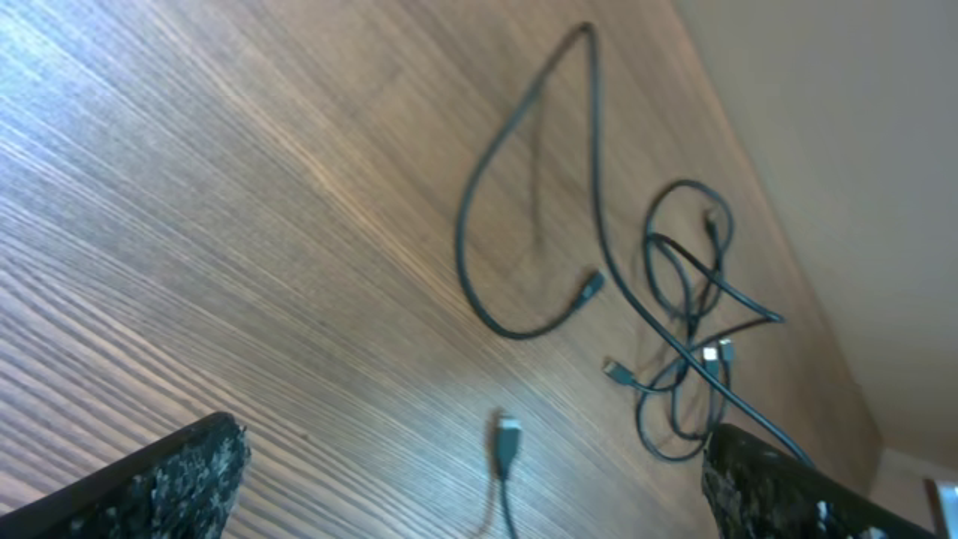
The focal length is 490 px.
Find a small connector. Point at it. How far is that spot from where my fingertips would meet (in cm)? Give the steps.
Where the fingertips would meet: at (475, 442), depth ~ 9.5 cm
Small connector: at (506, 434), depth ~ 39.4 cm
Forward = object depth - fingertip depth = 39.4 - 9.5 = 29.9 cm
Right of the fingertips ~ 2.2 cm
Down from the fingertips ~ 10.0 cm
Distance = sqrt(forward**2 + right**2 + down**2) = sqrt(29.9**2 + 2.2**2 + 10.0**2) = 31.6 cm
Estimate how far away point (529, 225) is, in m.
0.394
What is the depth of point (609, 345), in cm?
46.0
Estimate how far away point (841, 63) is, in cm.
44.1
